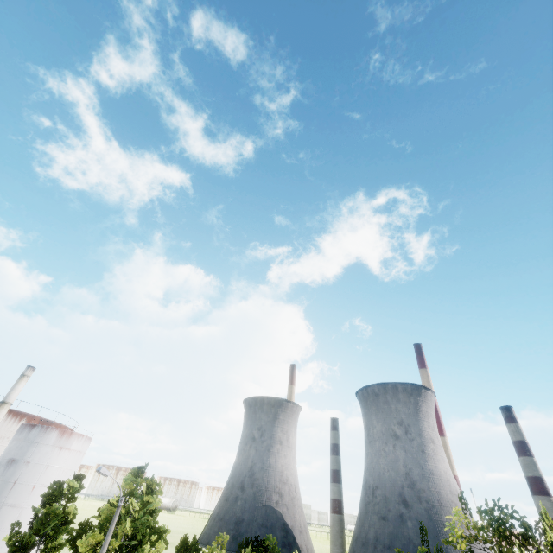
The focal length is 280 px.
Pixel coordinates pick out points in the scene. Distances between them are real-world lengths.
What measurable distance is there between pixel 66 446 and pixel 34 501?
323 inches

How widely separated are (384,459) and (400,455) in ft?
14.1

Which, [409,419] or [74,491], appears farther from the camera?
[409,419]

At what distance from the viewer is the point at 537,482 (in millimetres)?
64500

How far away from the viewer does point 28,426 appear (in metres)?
51.7

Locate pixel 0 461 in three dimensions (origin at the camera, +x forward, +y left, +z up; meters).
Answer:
(48.47, 48.39, -32.49)

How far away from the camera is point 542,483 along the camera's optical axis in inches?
2527

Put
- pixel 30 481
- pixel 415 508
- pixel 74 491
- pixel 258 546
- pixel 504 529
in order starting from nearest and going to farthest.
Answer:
pixel 504 529
pixel 258 546
pixel 74 491
pixel 30 481
pixel 415 508

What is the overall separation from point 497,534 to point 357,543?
3138 inches

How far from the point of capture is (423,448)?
7412 cm

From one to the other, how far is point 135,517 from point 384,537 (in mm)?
68401

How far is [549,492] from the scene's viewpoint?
6325cm

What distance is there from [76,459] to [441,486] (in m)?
82.6

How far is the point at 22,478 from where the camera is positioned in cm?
4684

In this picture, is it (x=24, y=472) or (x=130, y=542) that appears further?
(x=24, y=472)

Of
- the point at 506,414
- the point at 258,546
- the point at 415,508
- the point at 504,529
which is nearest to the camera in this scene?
the point at 504,529

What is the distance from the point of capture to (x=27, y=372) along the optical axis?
5131 cm

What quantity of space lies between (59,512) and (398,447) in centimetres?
7654

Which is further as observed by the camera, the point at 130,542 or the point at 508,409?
the point at 508,409

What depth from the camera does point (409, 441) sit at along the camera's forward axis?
248ft

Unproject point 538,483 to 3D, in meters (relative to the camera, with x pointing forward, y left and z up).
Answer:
(64.38, -61.06, -48.18)

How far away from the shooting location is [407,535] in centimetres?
6112

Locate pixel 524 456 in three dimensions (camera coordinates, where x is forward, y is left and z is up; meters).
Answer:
(68.12, -61.21, -44.39)
